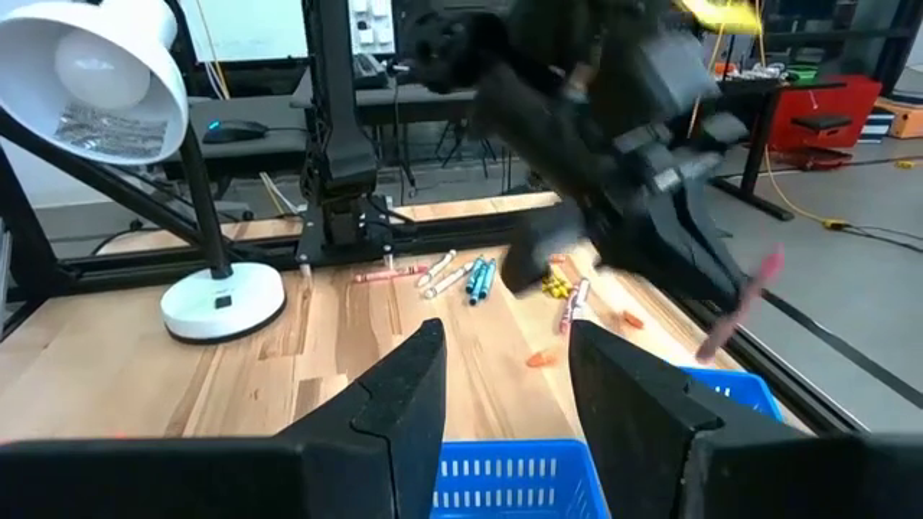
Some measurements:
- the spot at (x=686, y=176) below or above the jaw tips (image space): above
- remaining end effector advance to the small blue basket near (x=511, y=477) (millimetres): 138
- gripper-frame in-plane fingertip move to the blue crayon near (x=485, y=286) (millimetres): 6 to the right / 171 down
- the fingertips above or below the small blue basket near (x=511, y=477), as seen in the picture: above
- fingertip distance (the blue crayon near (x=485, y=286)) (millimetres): 449
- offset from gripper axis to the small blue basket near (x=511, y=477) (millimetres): 15 to the right / 185 down
